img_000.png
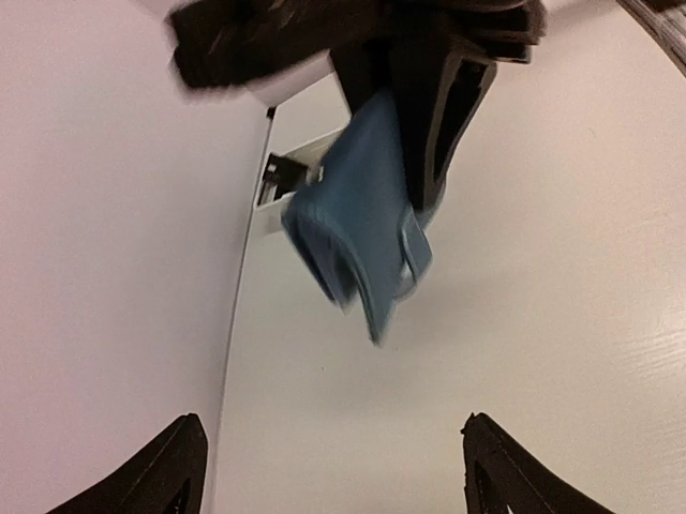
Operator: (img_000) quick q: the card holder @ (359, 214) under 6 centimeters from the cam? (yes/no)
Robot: No.
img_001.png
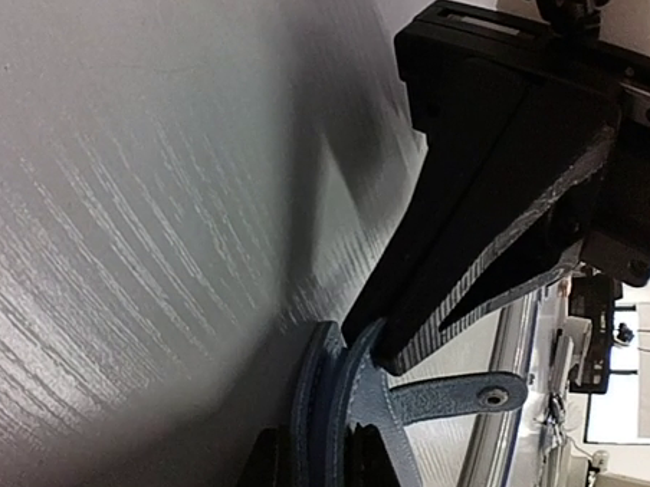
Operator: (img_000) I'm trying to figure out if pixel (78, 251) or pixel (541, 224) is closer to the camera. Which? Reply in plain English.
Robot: Pixel (541, 224) is nearer.
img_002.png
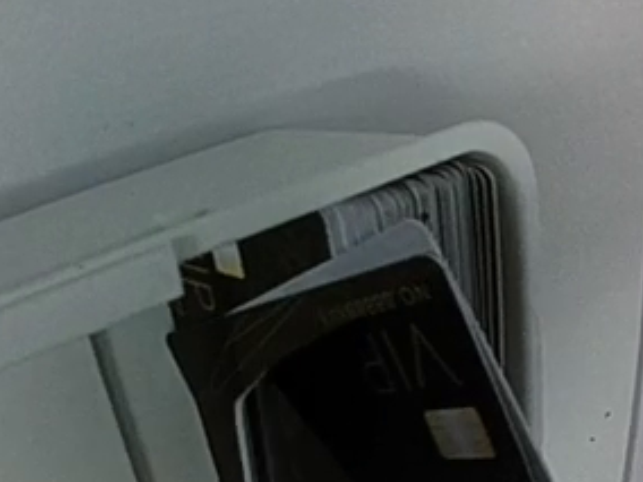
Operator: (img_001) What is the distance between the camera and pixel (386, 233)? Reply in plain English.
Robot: It's 16.4 centimeters away.
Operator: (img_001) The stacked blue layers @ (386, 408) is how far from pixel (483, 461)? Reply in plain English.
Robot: ~21.7 centimeters
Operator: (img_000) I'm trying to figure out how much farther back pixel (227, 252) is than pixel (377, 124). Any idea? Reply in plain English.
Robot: It's 51.0 centimeters deeper.
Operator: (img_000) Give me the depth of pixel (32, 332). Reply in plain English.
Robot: Pixel (32, 332) sits about 34.0 centimeters away.
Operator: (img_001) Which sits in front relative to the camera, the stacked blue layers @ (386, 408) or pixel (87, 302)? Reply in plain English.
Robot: The nearer one is pixel (87, 302).
